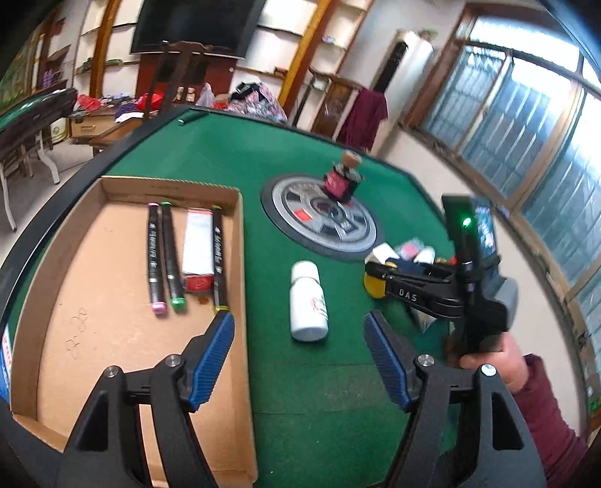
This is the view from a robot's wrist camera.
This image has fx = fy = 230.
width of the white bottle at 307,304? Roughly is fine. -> approximately 0.03 meters
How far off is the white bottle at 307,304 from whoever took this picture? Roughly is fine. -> approximately 0.20 meters
